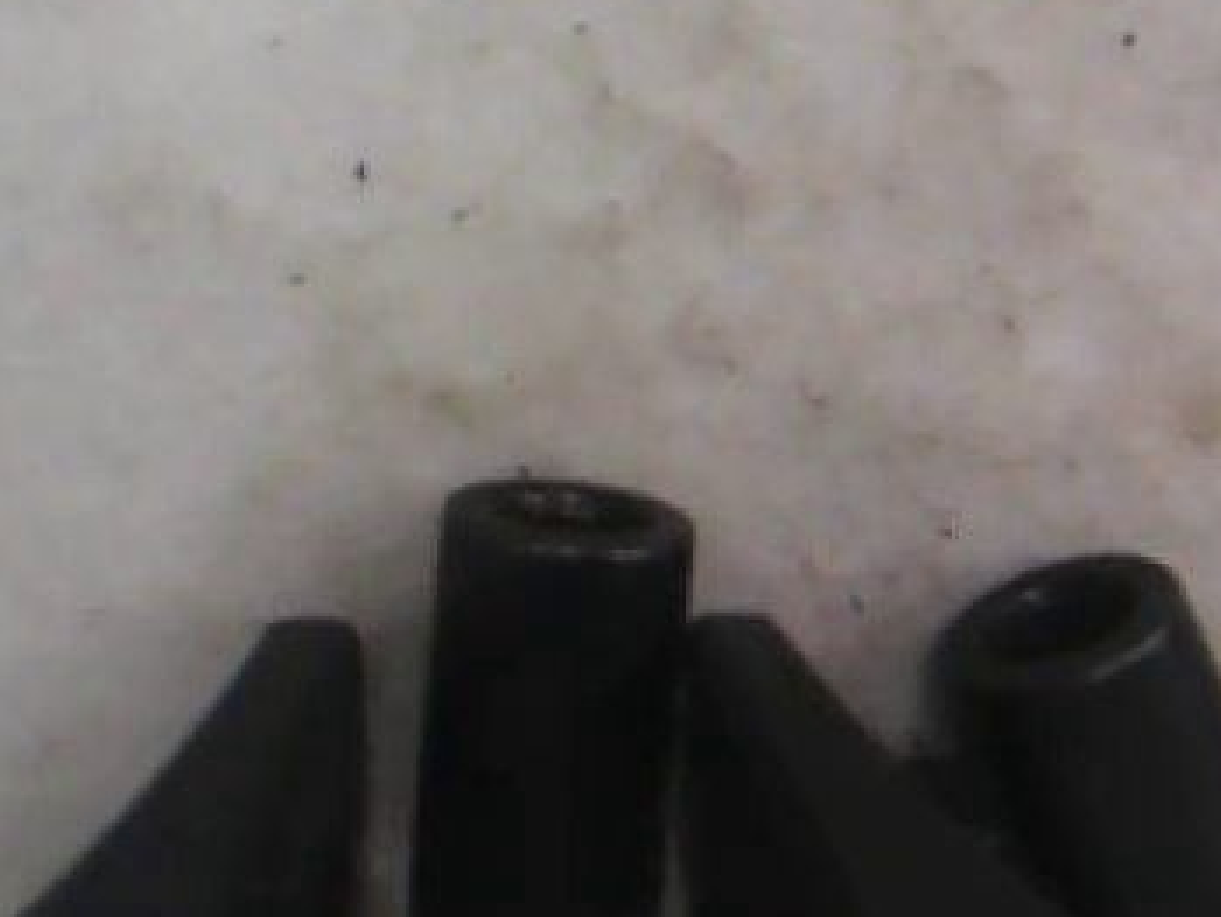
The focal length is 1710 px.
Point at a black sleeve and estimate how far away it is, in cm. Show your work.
Pixel: (544, 834)
Endpoints: (421, 746), (669, 769)
Size in the image = √((669 − 421)² + (769 − 746)²) = 249 px
Actual size ≈ 1.6 cm
Distance = focal length × actual size / size in the image = 1710 × 1.6 / 249 = 11.0 cm
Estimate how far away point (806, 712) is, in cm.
10.0
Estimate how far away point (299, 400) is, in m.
0.123
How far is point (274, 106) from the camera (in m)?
0.120
